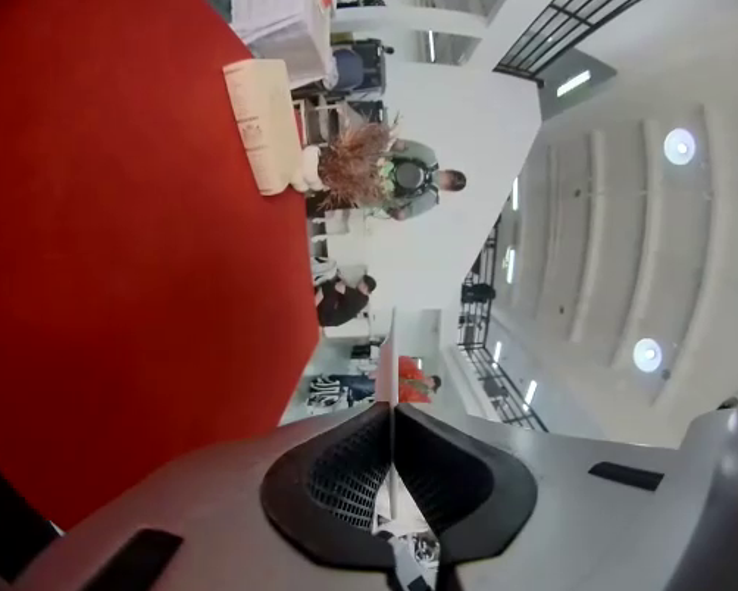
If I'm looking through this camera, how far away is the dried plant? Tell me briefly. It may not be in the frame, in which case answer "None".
Approximately 0.45 m.

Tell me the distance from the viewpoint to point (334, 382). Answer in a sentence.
It's about 2.59 m away.

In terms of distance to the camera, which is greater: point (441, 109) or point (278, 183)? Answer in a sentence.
Point (441, 109) is the more distant one.

